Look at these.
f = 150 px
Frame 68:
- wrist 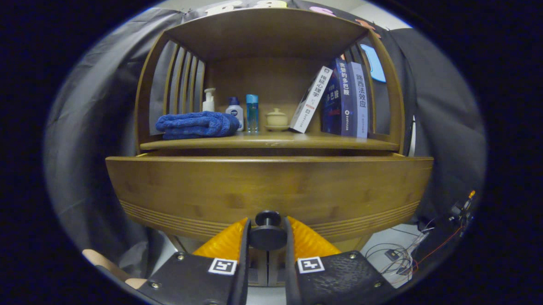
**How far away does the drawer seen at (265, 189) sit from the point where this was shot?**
14.2 centimetres

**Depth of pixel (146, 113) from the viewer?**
23.5 centimetres

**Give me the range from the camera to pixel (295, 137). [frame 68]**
28.4 centimetres

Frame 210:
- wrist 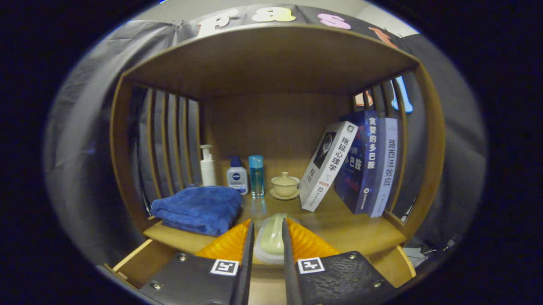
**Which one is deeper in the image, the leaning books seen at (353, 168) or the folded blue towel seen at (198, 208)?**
the leaning books

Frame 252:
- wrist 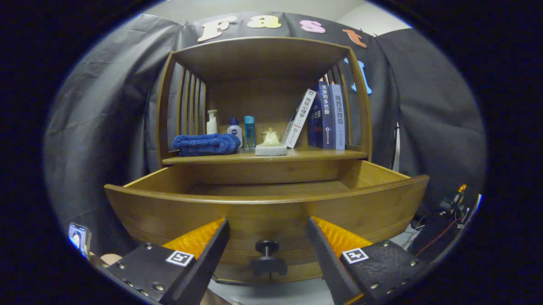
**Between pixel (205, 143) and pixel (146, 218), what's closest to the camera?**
pixel (146, 218)

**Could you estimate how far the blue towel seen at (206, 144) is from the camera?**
36.7 centimetres

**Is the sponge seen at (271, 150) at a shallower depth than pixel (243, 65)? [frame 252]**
yes

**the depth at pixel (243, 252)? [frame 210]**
7.9 centimetres

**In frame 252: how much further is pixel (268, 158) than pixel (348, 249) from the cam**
25.4 centimetres

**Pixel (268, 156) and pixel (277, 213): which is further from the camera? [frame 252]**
pixel (268, 156)

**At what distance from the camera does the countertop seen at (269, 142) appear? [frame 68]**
22.8 centimetres

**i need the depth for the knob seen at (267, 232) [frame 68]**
10.9 centimetres

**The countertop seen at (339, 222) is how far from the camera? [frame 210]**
27.4 centimetres

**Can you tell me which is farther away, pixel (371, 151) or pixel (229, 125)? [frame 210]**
pixel (229, 125)

